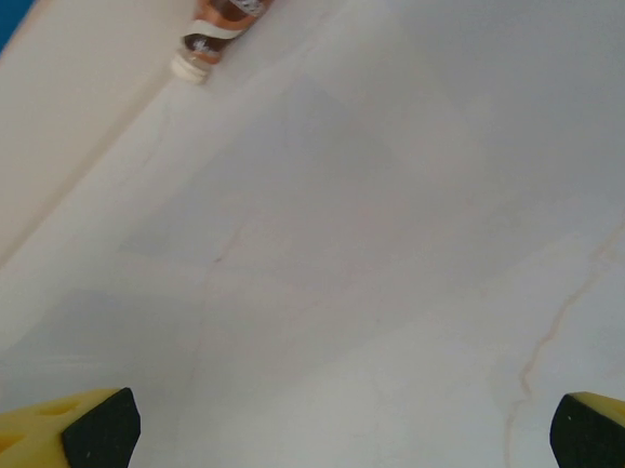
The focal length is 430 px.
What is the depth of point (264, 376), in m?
0.319
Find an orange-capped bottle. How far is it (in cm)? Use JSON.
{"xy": [222, 21], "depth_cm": 37.0}
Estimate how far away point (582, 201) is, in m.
0.227
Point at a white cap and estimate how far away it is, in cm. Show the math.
Location: (187, 67)
Opposite edges: (173, 57), (205, 78)
Size in the image = sqrt((205 - 173)^2 + (78 - 57)^2) = 38 px
Real size ≈ 3.4 cm
Distance from the camera = focal length * real size / size in the image = 430 * 3.4 / 38 = 38.5 cm
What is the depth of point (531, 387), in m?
0.224
